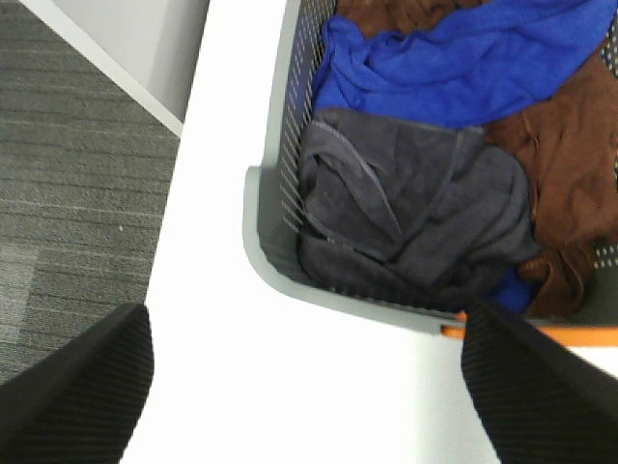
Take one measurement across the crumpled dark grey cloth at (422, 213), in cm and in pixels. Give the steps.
Physical span ≈ 18.5 cm
Edge pixels: (300, 196), (532, 229)
Span in pixels = sqrt((532 - 300)^2 + (229 - 196)^2) = 234 px
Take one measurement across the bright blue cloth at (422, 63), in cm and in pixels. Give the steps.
Physical span ≈ 21.9 cm
Edge pixels: (322, 63), (581, 63)
Span in pixels = 581 - 322 = 259 px
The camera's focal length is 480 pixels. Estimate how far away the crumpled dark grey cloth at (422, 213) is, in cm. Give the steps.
Depth = focal length * physical span / span in pixels = 480 * 18.5 / 234 = 37.9 cm
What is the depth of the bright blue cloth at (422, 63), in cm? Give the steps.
Depth = focal length * physical span / span in pixels = 480 * 21.9 / 259 = 40.6 cm
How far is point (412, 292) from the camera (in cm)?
35.9
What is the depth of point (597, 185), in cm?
35.3
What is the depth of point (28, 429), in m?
0.069
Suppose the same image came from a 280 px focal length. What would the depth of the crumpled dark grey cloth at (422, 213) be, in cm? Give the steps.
Depth = focal length * physical span / span in pixels = 280 * 18.5 / 234 = 22.1 cm
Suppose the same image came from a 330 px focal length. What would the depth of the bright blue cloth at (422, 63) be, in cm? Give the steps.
Depth = focal length * physical span / span in pixels = 330 * 21.9 / 259 = 27.9 cm
